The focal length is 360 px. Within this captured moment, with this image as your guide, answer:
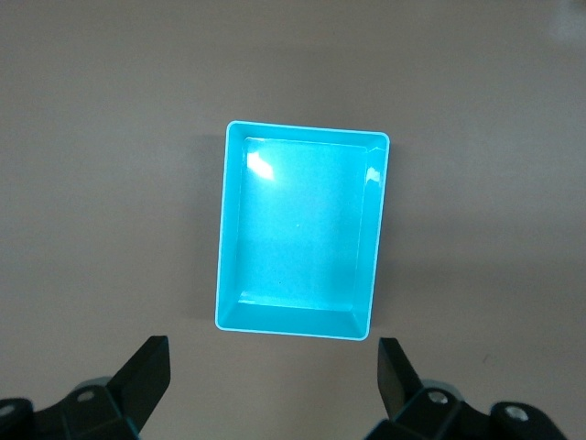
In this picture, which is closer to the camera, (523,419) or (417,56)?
(523,419)

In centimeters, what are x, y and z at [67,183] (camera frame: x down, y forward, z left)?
(-7.2, 62.7, 40.7)

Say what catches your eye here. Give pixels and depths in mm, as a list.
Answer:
- blue container (302, 229): 640 mm

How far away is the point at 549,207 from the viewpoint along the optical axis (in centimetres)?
64.0

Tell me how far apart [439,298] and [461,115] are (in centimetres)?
33.2

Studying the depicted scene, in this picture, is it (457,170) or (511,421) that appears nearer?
(511,421)

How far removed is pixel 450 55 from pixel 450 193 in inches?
9.41

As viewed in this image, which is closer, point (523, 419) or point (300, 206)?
point (523, 419)

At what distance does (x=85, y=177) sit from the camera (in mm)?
626

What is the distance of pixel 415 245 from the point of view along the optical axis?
64.5 centimetres

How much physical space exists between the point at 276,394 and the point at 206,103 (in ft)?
1.81

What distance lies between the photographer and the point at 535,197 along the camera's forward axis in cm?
63.7

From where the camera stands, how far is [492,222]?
64.1 cm

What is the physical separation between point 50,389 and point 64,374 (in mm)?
40

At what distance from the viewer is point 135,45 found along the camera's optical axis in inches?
23.72

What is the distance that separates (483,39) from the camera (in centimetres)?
60.7

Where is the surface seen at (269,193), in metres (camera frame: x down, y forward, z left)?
(-0.053, 0.632, 0.047)

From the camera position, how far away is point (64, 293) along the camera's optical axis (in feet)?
2.13
